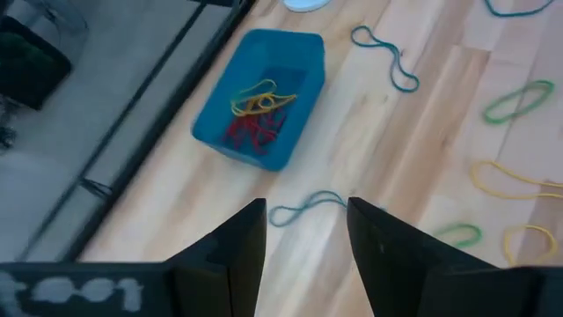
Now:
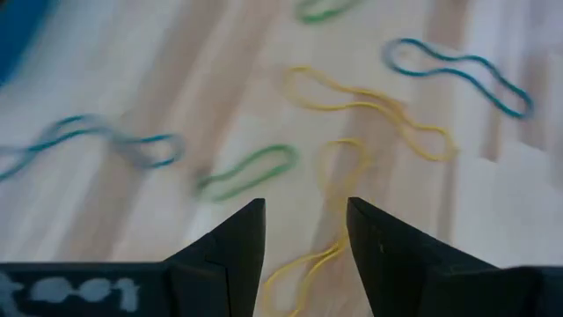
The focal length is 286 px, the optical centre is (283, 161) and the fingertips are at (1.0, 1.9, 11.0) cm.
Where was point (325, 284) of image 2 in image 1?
out of view
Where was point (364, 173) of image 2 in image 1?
[554, 258]
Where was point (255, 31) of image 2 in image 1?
[445, 132]
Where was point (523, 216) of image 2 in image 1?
out of view
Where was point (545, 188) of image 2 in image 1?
out of view
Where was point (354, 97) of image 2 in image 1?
[540, 188]
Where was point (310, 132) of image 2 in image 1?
[496, 216]
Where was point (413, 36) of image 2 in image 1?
out of view
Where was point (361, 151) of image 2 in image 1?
[550, 238]
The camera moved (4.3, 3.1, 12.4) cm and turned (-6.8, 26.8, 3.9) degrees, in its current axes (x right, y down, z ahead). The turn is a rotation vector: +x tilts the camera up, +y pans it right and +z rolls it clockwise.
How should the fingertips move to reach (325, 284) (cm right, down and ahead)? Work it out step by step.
In image 1: out of view, so can't triangulate
Depth by eye: about 20.3 cm
Right of the camera = (x - centre x) * depth / focal length = (325 - 283) * 20.3 / 286 = 3.0 cm
Down from the camera = (y - centre y) * depth / focal length = (284 - 161) * 20.3 / 286 = 8.7 cm
Offset = (right, down, depth) - fingertips = (3.0, 8.7, 20.3) - (1.0, 1.9, 11.0) = (2.0, 6.8, 9.3) cm
If I closed now, would that point be between the fingertips? no
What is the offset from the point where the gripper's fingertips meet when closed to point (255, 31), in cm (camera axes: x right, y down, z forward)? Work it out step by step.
In image 1: (445, 132)
Lens distortion: small
With the camera's turn undone = (445, 132) rotated by (6.8, -26.8, -3.9) degrees = (295, 97)
Parallax in y = 97 - 31 = 66 px
Pixels from centre = 97 - 161 = -64 px
Depth = (focal length * move down - pixels from centre * move ahead) / parallax = (286 * 3.1 - (-64) * 12.4) / 66 = (886.6 - (-793.6)) / 66 = 1680.2 / 66 = 25.5 cm
Right of the camera = (x - centre x) * depth / focal length = (255 - 283) * 25.5 / 286 = -2.5 cm
Down from the camera = (y - centre y) * depth / focal length = (31 - 161) * 25.5 / 286 = -11.6 cm
Offset = (right, down, depth) - fingertips = (-2.5, -11.6, 25.5) - (1.0, 1.9, 11.0) = (-3.5, -13.5, 14.5) cm
If I closed now, would that point be between the fingertips? no
